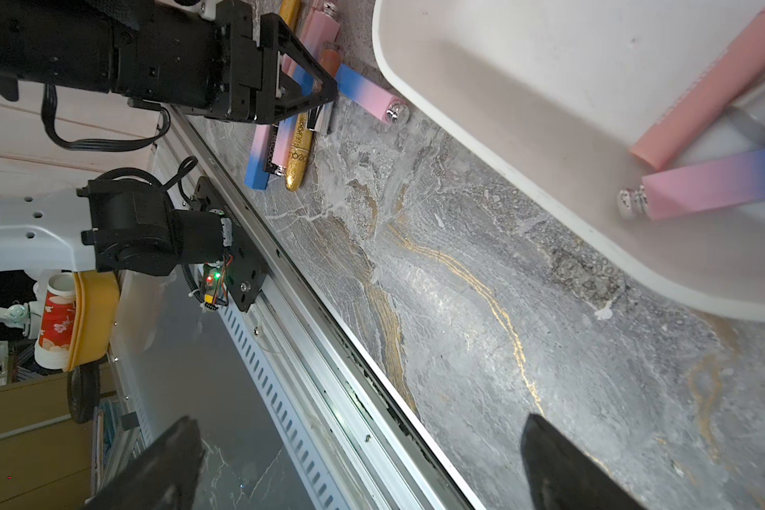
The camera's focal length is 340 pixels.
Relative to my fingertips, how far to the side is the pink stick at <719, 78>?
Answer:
15.2 cm to the right
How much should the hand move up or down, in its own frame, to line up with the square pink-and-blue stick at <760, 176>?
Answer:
4.8 cm up
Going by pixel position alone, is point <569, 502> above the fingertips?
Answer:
no
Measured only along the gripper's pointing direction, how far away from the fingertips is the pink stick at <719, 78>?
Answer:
10.0 cm
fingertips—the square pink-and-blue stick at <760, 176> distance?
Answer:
18.2 cm
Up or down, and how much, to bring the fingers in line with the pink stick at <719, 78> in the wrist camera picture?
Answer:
8.1 cm up
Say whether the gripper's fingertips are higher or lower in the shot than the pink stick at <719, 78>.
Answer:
lower
